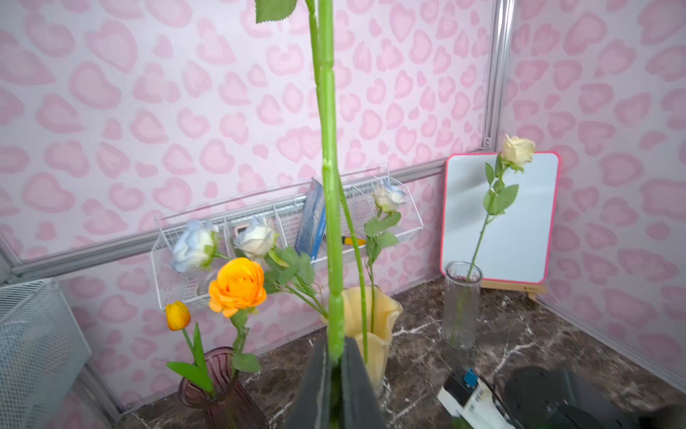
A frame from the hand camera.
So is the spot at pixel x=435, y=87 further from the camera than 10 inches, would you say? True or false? True
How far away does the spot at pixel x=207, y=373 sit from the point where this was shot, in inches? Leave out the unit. 16.5
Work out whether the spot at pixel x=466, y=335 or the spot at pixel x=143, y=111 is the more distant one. spot at pixel x=466, y=335
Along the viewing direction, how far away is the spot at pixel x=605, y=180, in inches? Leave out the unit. 22.3
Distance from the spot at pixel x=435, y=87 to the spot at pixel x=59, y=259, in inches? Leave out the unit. 36.5
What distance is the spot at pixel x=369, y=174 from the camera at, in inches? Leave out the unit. 26.7
